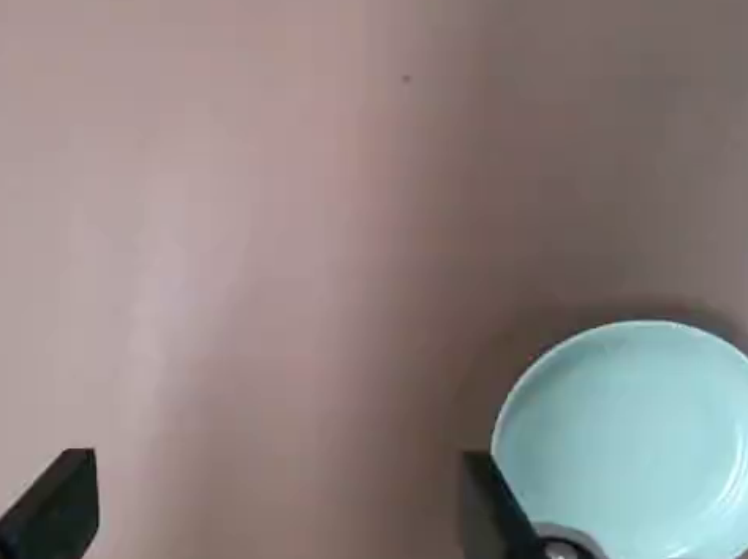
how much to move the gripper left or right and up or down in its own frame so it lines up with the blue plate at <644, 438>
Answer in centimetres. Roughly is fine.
Right: 24 cm / down: 11 cm.
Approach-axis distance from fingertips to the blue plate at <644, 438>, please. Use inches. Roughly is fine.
Approx. 11 in.
